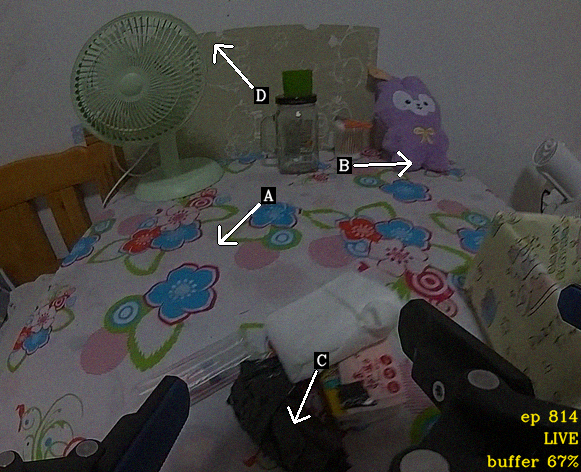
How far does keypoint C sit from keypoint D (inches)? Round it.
26 inches

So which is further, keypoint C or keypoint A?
Keypoint A

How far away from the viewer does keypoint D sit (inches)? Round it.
23 inches

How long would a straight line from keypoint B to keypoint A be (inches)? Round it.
15 inches

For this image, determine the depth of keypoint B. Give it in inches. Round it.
23 inches

